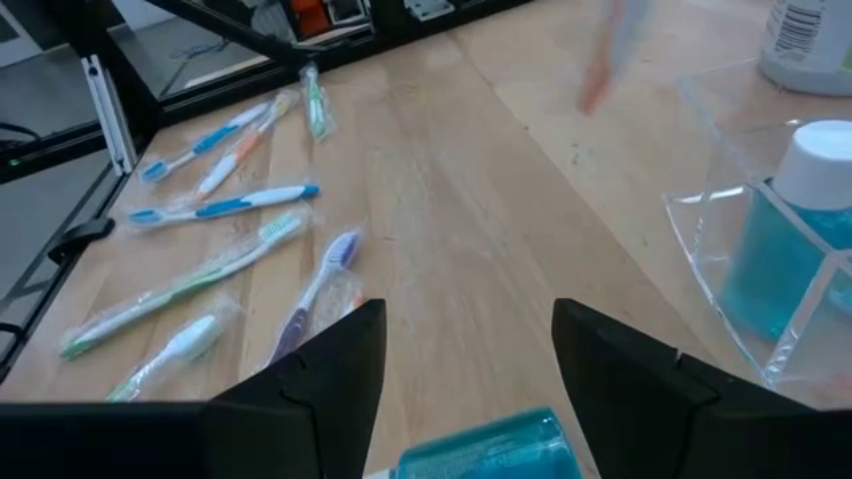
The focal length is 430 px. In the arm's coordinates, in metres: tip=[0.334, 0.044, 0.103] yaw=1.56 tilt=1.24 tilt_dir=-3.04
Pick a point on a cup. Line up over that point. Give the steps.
Cup: at (746, 266)
Going straight down, the gripper lands at: (522, 457)
Gap right in the image ≈ 0.105 m
Gap up in the image ≈ 0.059 m
Image right, in the arm's axes = (cos(yaw), sin(yaw)) = (cos(1.56), sin(1.56)) = (0.011, 1.000)
Image up, in the arm's axes = (-sin(yaw), cos(yaw)) = (-1.000, 0.011)
Move = gap right * image right + gap up * image up = 0.105 * (0.011, 1.000) + 0.059 * (-1.000, 0.011) = (-0.058, 0.106) m
Target = tip + move = (0.334, 0.044) + (-0.058, 0.106) = (0.276, 0.150) m
Length of the move = sqrt((-0.058)^2 + 0.106^2) = 0.121 m
Lined up before the move (within 0.02 m)? 0.121 >= 0.02, so no
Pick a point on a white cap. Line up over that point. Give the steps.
White cap: at (818, 165)
Going straight down, the gripper lands at: (522, 457)
Gap right in the image ≈ 0.111 m
Gap up in the image ≈ 0.046 m
Image right, in the arm's axes = (cos(yaw), sin(yaw)) = (cos(1.56), sin(1.56)) = (0.011, 1.000)
Image up, in the arm's axes = (-sin(yaw), cos(yaw)) = (-1.000, 0.011)
Move = gap right * image right + gap up * image up = 0.111 * (0.011, 1.000) + 0.046 * (-1.000, 0.011) = (-0.045, 0.112) m
Target = tip + move = (0.334, 0.044) + (-0.045, 0.112) = (0.289, 0.156) m
Length of the move = sqrt((-0.045)^2 + 0.112^2) = 0.121 m
Lined up before the move (within 0.02 m)? 0.121 >= 0.02, so no
